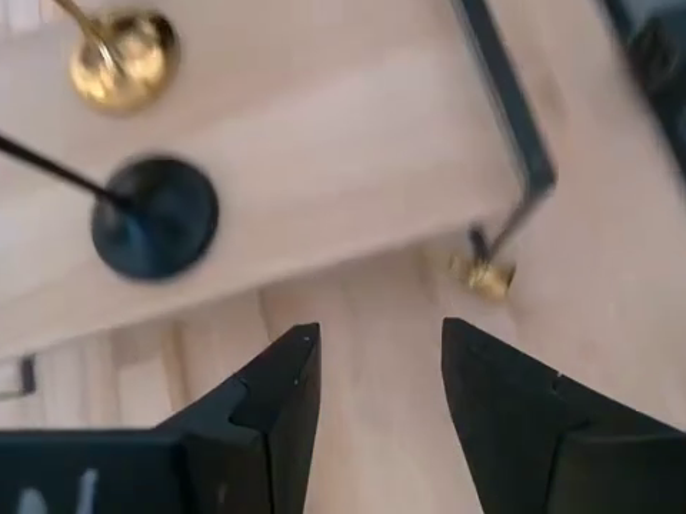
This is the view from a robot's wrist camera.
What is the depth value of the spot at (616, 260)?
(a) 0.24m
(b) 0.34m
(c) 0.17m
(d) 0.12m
(b)
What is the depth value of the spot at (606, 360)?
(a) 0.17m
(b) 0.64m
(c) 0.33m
(c)
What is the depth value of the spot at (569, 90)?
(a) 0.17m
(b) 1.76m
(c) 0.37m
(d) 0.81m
(c)
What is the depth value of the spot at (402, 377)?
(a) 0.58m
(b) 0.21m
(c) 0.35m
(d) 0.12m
(c)
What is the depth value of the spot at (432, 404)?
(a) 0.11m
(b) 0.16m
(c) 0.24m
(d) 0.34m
(d)
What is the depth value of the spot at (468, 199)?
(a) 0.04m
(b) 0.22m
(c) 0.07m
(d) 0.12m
(b)
